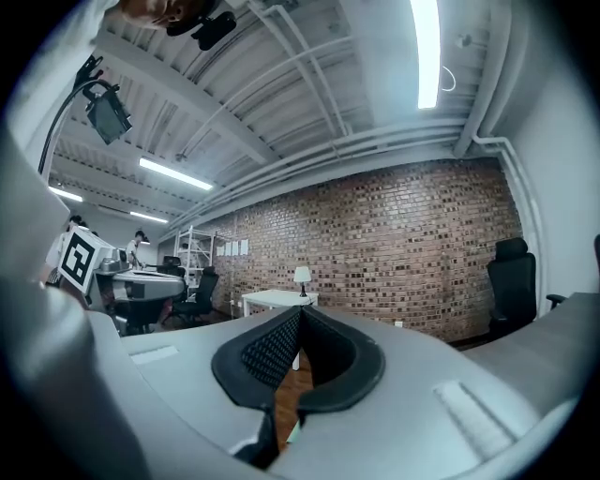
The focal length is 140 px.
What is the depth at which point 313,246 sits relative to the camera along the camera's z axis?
2012 mm

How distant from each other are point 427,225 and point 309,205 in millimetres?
1614

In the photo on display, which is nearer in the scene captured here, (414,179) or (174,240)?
(414,179)

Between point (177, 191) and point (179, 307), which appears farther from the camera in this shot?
point (177, 191)

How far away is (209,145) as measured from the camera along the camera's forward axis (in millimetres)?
1801

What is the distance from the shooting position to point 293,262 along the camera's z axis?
211.2 centimetres

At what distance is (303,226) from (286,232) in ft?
1.03

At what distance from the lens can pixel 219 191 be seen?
2.53 metres

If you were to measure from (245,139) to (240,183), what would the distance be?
825 mm

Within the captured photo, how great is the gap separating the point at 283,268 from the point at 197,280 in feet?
8.54

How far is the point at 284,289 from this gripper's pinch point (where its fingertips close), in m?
2.16

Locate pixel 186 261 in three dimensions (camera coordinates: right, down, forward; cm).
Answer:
(-290.5, 57.1, 292.5)

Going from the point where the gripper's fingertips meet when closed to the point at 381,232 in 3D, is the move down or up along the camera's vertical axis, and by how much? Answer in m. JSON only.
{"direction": "up", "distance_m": 0.129}

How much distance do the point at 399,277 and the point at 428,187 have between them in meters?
1.20

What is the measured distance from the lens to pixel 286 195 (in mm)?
2394

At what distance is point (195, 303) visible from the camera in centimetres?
192.2

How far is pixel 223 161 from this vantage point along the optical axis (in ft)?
7.25

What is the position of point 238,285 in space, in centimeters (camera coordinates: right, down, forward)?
(-128.3, 94.6, 261.5)

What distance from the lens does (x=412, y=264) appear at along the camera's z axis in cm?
139.1

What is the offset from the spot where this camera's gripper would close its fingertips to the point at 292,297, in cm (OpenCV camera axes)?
(-11.4, 67.6, 155.0)

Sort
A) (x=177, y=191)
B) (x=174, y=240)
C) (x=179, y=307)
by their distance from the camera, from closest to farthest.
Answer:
(x=179, y=307), (x=177, y=191), (x=174, y=240)

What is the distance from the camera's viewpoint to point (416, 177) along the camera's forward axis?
4.850ft

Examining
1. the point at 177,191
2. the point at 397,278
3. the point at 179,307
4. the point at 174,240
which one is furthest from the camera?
the point at 174,240

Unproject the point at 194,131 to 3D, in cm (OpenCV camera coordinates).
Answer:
(-159.5, -157.1, 148.7)

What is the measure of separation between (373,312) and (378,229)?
40.47 inches

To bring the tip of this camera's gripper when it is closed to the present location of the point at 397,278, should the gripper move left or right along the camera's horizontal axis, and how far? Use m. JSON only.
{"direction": "right", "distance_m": 1.109}

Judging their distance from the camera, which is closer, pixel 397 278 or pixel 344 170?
pixel 397 278
